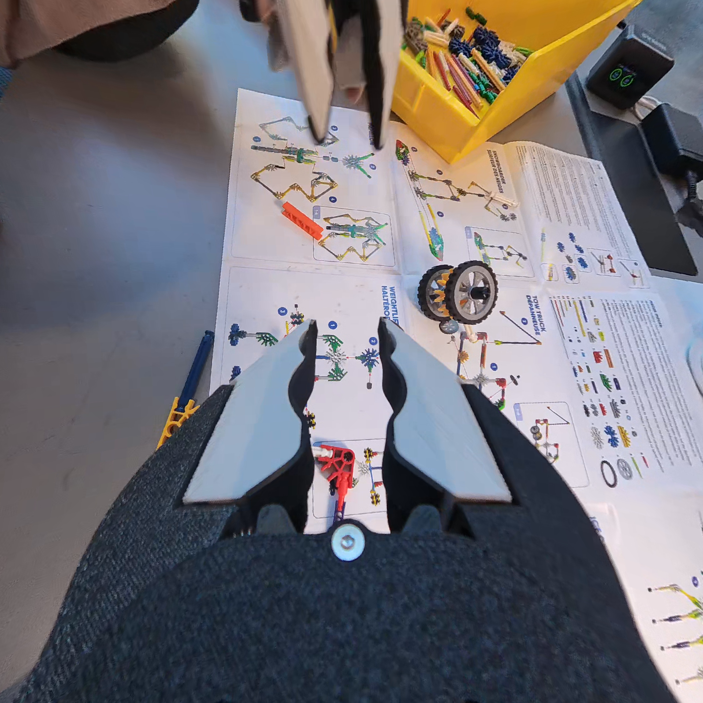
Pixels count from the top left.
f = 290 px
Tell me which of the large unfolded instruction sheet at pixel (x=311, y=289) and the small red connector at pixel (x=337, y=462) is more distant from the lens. large unfolded instruction sheet
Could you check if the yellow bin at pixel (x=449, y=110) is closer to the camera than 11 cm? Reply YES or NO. NO
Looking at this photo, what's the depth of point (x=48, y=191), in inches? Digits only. 8.2
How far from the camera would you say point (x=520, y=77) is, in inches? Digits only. 9.0
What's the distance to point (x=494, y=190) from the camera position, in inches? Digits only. 12.3
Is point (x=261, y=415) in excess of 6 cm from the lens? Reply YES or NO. YES
